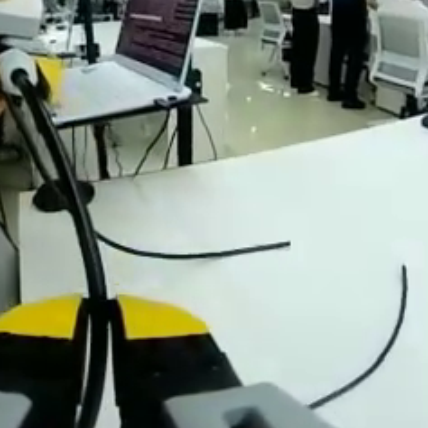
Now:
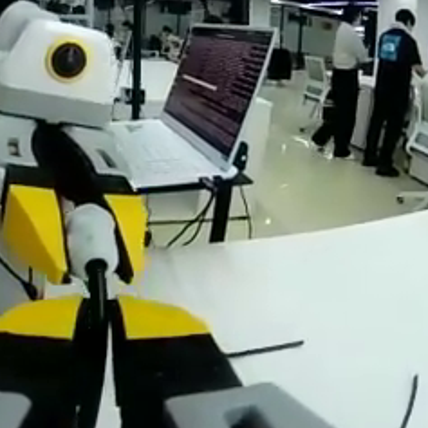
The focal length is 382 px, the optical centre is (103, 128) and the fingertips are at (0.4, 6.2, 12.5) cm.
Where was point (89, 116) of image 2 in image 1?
[25, 29]
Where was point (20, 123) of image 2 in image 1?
out of view
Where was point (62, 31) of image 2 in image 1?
out of view
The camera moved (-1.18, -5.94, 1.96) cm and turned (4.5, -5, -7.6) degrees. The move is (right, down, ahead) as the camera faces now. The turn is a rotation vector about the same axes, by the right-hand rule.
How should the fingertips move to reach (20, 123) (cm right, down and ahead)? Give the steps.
Match in image 1: out of view, so can't triangulate
Depth ≈ 23.5 cm
Right of the camera = (x - centre x) * depth / focal length = (20 - 103) * 23.5 / 382 = -5.1 cm
Down from the camera = (y - centre y) * depth / focal length = (123 - 128) * 23.5 / 382 = -0.3 cm
From the fingertips = (right, down, depth) - fingertips = (-5.1, -0.3, 23.5) - (0.4, 6.2, 12.5) = (-5.5, -6.5, 11.0) cm
Would closing now pinch that exact spot? no
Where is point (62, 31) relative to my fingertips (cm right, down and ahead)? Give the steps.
Match in image 1: out of view, so can't triangulate
Depth ≈ 23.1 cm
Right of the camera ≈ -2.6 cm
Down from the camera ≈ -6.0 cm
From the fingertips = (right, down, depth) - fingertips = (-2.6, -6.0, 23.1) - (0.4, 6.2, 12.5) = (-3.0, -12.2, 10.6) cm
Would closing now pinch that exact spot? no
